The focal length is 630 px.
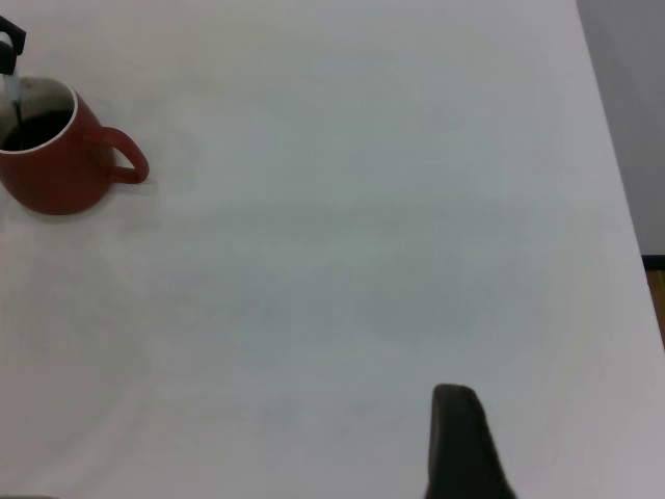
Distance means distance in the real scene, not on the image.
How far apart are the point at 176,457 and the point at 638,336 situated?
0.374 metres

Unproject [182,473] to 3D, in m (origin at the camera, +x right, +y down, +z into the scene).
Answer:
(-0.105, 0.158, 0.461)

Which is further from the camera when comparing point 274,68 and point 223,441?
point 274,68

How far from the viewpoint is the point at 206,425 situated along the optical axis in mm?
478

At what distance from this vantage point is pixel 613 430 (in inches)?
18.82

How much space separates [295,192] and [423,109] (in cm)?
16.0

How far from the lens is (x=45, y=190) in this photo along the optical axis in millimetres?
534

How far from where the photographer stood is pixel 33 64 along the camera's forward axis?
65.5 cm

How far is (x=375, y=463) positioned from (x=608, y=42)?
0.621 metres

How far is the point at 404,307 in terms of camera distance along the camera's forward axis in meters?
0.526

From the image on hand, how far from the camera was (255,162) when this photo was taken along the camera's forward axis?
23.55 inches

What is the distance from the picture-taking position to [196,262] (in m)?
0.545

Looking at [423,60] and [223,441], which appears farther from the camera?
[423,60]

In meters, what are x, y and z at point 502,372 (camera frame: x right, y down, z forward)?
(0.138, 0.093, 0.499)

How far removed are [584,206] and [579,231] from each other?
2.8 cm

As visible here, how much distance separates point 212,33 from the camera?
68.1cm

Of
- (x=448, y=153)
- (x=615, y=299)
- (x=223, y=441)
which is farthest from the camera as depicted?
(x=448, y=153)
